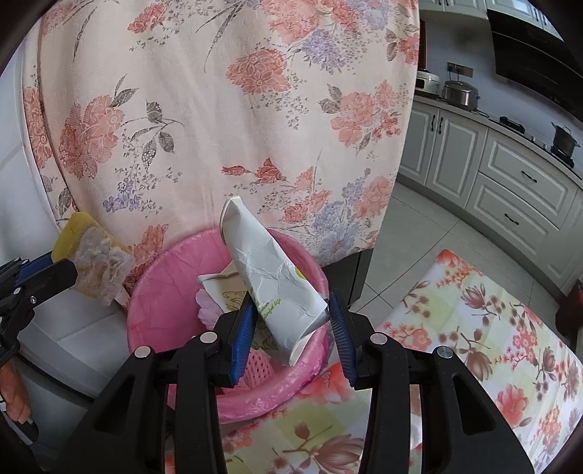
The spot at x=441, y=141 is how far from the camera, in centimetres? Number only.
122.1
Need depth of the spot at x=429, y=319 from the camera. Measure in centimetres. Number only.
25.8
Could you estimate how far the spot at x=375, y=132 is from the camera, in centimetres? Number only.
40.9
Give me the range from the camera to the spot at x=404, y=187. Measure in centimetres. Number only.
172.6
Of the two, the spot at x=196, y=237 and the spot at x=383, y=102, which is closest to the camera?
spot at x=196, y=237
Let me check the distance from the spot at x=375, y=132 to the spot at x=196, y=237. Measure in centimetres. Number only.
39.6
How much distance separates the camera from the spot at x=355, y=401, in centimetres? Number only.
19.5
